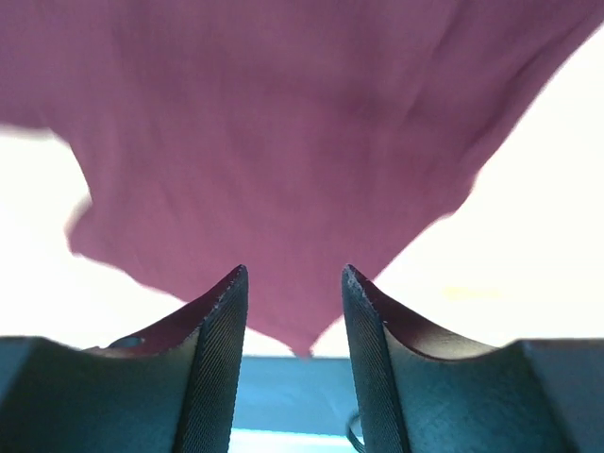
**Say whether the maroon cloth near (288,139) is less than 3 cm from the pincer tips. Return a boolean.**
False

